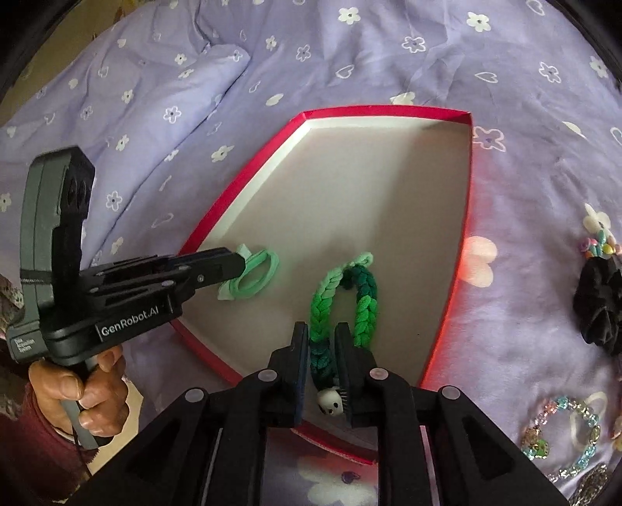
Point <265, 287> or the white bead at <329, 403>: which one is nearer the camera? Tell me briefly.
Closer: the white bead at <329, 403>
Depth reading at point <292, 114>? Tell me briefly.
Close to 31.6 centimetres.
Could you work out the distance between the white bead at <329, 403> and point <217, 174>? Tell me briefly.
About 32.1 centimetres.
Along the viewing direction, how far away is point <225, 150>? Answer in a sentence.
That's 33.8 centimetres.
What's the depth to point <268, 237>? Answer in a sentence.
I'd estimate 20.1 centimetres.
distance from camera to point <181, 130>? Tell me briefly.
Maybe 44.7 centimetres.
